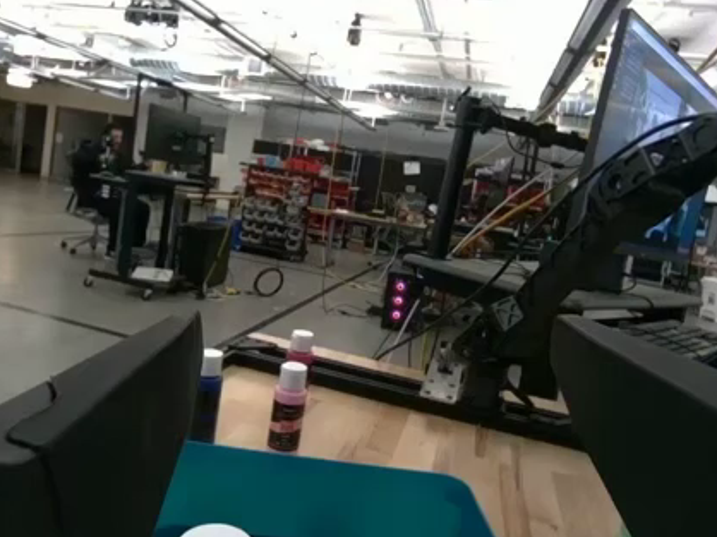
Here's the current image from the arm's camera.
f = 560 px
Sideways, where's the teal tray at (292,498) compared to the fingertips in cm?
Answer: left: 3.8
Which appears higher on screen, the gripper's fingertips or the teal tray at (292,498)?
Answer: the gripper's fingertips
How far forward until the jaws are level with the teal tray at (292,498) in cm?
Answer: 22.5
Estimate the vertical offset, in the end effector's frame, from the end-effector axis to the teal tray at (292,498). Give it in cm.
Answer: down: 26.8
